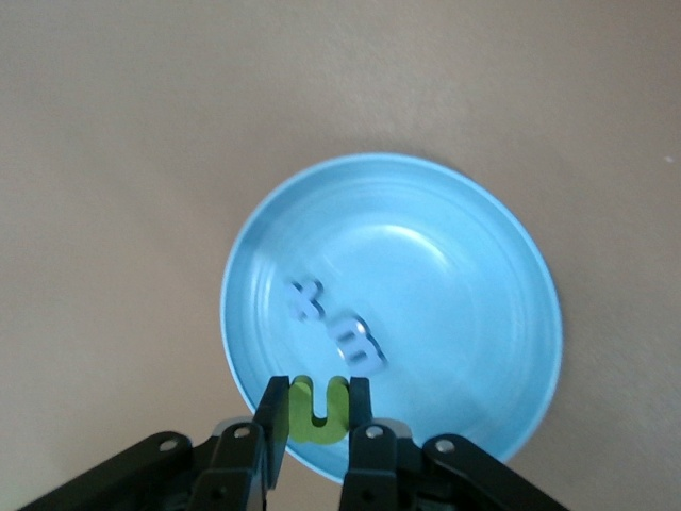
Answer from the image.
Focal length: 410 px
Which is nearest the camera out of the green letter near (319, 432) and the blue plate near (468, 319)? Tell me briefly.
The green letter is closest.

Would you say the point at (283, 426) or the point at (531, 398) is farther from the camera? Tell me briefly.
The point at (531, 398), it's more distant.

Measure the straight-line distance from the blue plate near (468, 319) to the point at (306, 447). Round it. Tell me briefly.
Straight line: 13 cm.

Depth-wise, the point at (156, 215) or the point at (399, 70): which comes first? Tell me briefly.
The point at (399, 70) is closest.

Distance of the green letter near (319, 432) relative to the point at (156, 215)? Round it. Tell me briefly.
Straight line: 22 cm.

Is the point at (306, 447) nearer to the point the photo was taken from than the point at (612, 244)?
No.

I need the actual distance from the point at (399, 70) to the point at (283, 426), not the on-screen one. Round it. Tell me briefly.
Straight line: 20 cm.

